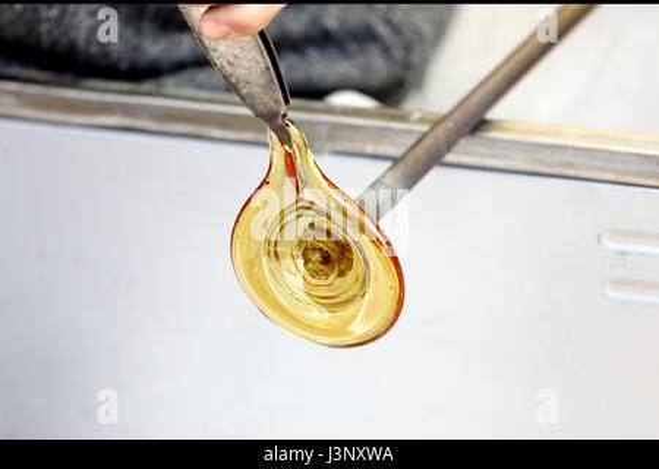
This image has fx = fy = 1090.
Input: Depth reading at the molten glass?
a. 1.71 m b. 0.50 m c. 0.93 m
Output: b.
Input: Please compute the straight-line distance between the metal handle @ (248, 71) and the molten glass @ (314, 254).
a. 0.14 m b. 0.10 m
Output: b.
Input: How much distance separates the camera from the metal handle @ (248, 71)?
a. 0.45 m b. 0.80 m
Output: a.
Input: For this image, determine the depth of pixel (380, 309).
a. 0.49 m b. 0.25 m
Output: a.
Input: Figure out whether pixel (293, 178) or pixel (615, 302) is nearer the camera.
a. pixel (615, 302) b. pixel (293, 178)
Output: b.
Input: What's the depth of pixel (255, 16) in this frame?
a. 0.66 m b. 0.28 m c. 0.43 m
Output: c.
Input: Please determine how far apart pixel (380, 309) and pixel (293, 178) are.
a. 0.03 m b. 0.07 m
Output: b.
